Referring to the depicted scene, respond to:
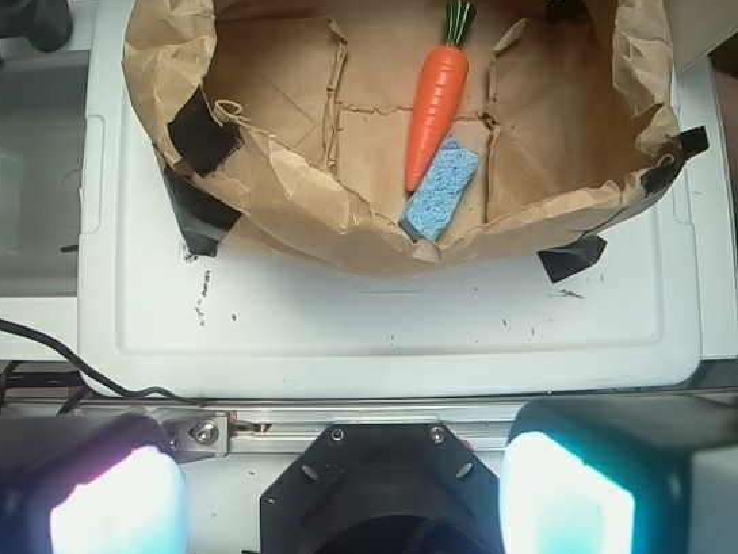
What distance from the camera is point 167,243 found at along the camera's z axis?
0.287 meters

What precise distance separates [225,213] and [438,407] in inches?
7.05

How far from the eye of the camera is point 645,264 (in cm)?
30.7

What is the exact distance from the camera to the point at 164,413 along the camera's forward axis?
0.271m

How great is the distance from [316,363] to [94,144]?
0.216 meters

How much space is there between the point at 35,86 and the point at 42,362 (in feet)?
0.684

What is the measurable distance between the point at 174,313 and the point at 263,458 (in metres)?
0.111

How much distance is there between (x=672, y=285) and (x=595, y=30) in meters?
0.175

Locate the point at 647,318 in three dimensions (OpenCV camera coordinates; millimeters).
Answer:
(186, 28, 304)

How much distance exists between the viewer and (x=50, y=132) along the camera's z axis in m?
0.308

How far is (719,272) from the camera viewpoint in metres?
0.311

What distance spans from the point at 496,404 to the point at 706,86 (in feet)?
0.917

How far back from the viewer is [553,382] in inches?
11.58

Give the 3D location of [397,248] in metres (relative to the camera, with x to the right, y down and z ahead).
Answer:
(0.011, -0.011, 0.182)

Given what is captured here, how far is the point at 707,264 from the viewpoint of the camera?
1.019ft

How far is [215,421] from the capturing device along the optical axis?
0.272m

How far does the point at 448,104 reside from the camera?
29.1 centimetres

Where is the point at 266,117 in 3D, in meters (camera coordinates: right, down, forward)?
(-0.069, -0.108, 0.297)
